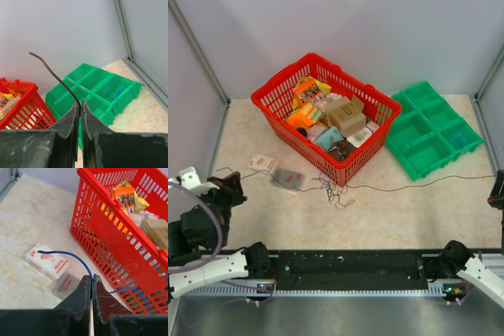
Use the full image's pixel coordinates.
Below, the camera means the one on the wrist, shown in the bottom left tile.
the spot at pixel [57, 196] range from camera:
706 mm.
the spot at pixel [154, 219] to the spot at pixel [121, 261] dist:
231 mm.
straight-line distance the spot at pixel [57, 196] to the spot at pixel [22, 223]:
205 mm.
